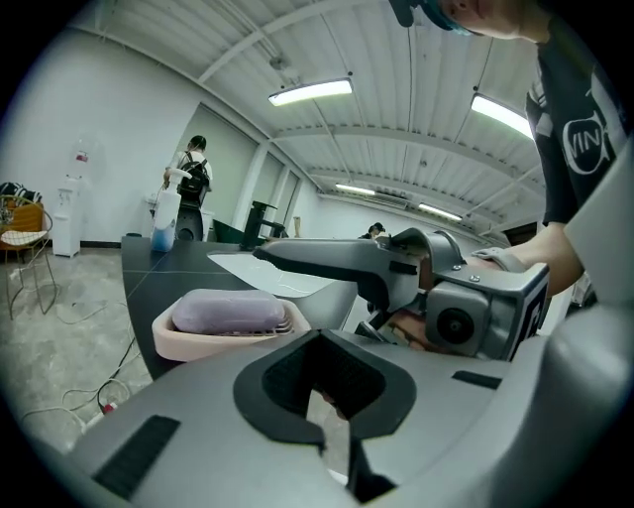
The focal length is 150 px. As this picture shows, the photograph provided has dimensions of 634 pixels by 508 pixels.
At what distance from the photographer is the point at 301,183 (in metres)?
4.193

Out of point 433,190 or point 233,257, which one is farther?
point 433,190

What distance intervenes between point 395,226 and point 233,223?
452.9cm

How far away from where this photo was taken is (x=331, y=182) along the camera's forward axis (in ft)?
14.161

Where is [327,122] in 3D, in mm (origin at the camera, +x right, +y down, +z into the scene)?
(208, -2380, 2120)

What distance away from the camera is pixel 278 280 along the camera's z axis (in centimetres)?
33.8

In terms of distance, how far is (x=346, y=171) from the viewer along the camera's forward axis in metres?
3.469

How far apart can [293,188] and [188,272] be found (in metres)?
4.588

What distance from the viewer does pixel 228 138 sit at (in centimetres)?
217.0

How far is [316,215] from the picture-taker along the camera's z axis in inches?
206.27

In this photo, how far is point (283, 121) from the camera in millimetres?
2315

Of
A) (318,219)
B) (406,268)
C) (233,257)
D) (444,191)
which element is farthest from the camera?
(318,219)

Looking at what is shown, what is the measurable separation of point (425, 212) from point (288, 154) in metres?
4.272

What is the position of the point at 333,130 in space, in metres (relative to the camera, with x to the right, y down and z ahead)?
(0.315, -2.250, 2.187)

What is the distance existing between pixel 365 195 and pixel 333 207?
1.141 m

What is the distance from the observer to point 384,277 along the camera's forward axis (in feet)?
0.323

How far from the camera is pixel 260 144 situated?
2770mm

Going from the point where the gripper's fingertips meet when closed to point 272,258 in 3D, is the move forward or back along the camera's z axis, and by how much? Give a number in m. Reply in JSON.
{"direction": "back", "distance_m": 0.021}

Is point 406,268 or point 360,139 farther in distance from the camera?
point 360,139

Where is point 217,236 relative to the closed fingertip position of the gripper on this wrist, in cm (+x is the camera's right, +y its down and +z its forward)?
(-181.6, -42.3, 234.3)

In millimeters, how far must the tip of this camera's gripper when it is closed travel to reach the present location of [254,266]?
318

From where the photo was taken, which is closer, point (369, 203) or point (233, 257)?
point (233, 257)

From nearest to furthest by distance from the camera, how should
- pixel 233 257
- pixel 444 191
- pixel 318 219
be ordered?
pixel 233 257
pixel 444 191
pixel 318 219

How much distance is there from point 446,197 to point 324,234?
378.3cm

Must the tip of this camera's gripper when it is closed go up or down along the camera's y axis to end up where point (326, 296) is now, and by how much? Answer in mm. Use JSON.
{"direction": "down", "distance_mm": 39}

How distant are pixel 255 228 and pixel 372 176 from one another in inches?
157.09

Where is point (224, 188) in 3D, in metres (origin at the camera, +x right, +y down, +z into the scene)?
(-1.836, -1.383, 2.580)
